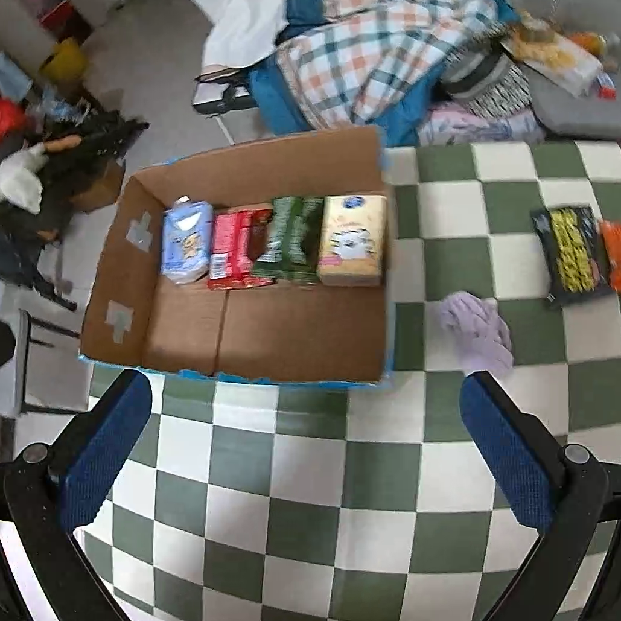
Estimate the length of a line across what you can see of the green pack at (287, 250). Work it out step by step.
True span ~ 9.7 cm
Opposite edges: (285, 280), (291, 197)
Apparent span = sqrt((291 - 285)**2 + (280 - 197)**2) = 83 px
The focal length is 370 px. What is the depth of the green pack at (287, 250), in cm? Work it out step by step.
Distance = focal length * true span / apparent span = 370 * 9.7 / 83 = 43.2 cm
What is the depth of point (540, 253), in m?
0.37
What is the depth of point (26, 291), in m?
1.74
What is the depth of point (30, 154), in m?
1.31
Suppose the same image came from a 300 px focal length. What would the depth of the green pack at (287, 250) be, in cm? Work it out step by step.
Distance = focal length * true span / apparent span = 300 * 9.7 / 83 = 35.1 cm
